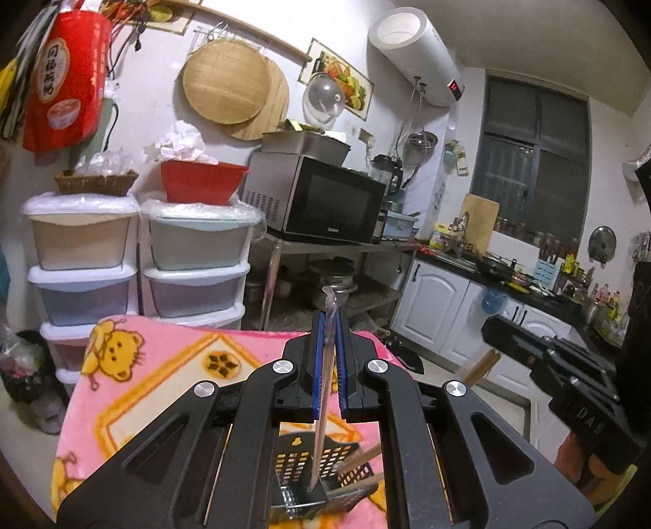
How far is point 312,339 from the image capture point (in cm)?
9.4

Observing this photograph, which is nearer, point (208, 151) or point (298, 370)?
point (298, 370)

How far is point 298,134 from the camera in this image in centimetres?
77.4

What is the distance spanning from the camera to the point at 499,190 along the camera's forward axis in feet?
6.018

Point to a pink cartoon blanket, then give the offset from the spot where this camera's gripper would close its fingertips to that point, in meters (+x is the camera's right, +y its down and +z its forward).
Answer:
(163, 366), offset (-0.343, 0.193, 0.286)

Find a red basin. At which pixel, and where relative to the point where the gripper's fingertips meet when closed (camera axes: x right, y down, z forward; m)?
[202,181], offset (-0.329, -0.243, 0.463)

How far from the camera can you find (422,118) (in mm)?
1774

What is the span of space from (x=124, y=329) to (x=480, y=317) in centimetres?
178.7

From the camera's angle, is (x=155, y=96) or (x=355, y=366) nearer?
(x=355, y=366)

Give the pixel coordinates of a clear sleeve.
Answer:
[324, 407]

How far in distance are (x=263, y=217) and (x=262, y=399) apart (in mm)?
725

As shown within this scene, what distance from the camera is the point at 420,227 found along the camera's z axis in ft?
6.262

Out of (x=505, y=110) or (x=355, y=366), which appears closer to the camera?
(x=355, y=366)

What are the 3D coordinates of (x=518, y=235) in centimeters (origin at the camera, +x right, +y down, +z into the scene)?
(161.9, -20.1, 164.2)

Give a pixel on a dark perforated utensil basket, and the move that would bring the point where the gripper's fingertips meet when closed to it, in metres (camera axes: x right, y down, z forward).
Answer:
(301, 460), offset (-0.029, 0.222, 0.114)

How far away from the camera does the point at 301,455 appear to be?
0.240 meters

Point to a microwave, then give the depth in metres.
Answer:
(317,200), 0.830 metres

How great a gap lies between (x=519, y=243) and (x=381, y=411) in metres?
2.209

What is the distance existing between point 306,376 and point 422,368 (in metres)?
1.785

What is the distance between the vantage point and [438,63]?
113.6 centimetres

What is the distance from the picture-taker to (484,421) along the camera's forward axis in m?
0.048

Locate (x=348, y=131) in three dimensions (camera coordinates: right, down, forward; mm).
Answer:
(137, -755, 1347)
